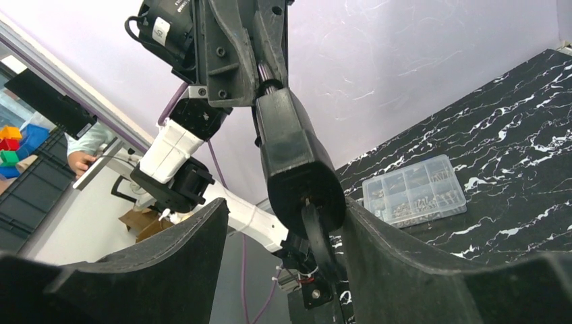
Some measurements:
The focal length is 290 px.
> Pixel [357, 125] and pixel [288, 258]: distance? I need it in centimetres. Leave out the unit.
43.4
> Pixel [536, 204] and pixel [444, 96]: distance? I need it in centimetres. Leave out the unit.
38.0
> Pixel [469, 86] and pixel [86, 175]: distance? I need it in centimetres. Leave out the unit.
112.6
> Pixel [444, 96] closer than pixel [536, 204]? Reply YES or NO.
NO
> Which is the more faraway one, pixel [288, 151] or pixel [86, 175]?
pixel [86, 175]
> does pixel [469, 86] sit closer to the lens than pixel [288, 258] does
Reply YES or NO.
NO
